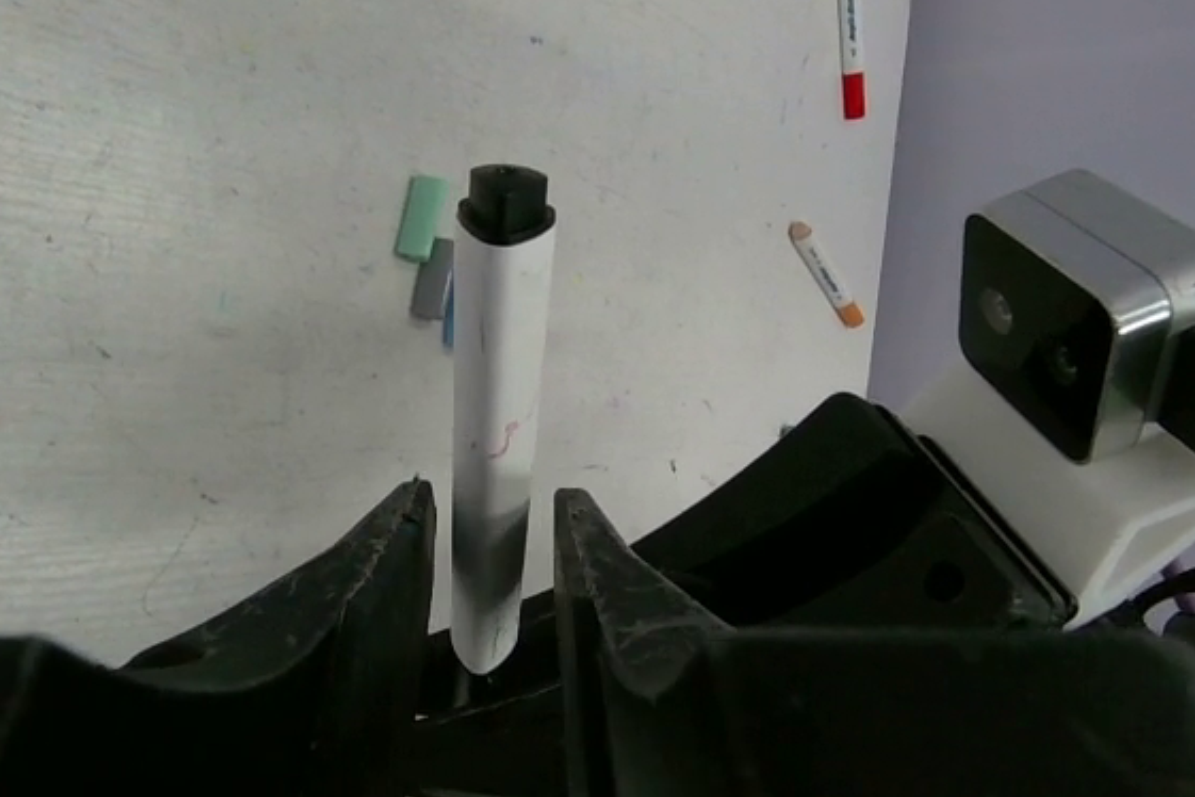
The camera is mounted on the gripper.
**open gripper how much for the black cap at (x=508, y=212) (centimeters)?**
1.1 centimeters

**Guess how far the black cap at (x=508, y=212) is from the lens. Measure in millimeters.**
105 millimeters

